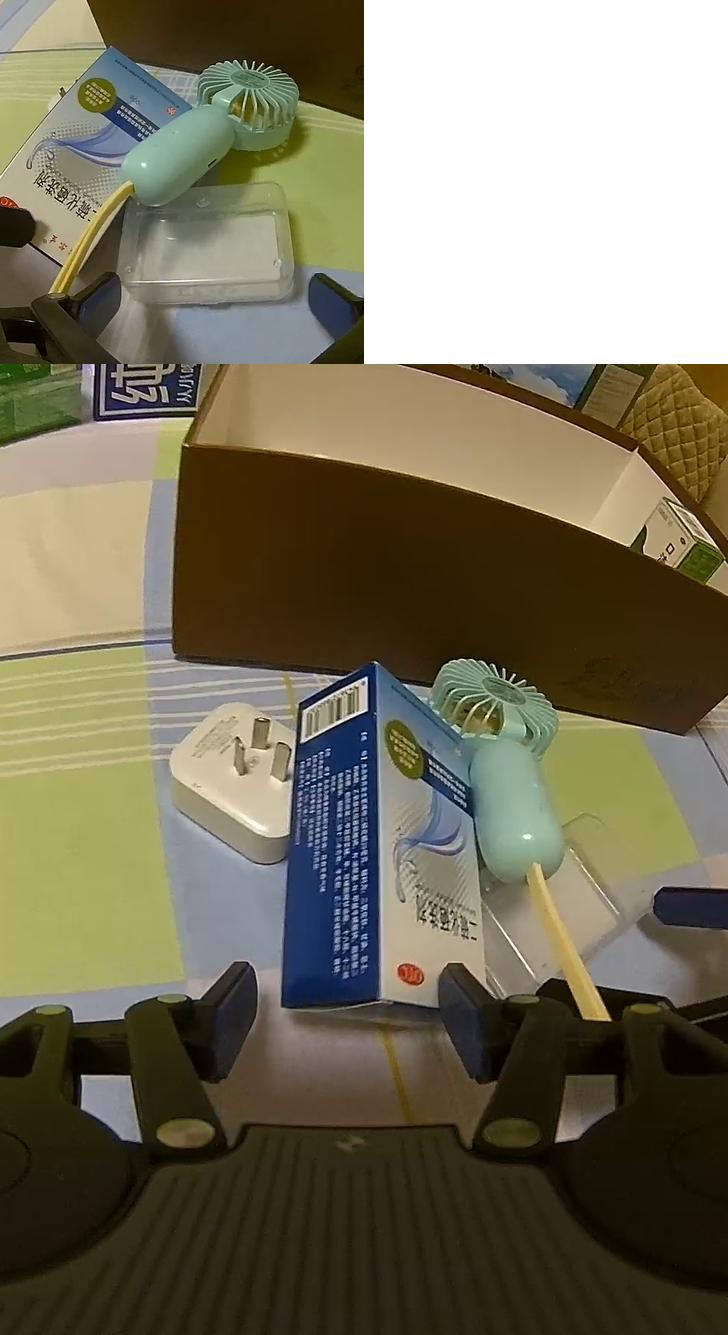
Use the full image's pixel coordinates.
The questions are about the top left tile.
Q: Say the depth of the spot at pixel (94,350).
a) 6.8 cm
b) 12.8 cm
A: a
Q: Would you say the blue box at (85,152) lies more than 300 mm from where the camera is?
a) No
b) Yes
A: a
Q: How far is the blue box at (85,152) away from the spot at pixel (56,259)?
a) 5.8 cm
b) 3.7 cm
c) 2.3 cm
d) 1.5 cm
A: a
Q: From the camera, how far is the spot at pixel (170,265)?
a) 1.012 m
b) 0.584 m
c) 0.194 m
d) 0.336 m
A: c
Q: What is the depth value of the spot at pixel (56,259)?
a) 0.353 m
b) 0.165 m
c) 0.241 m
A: b
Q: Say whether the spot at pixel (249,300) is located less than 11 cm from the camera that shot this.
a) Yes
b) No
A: b
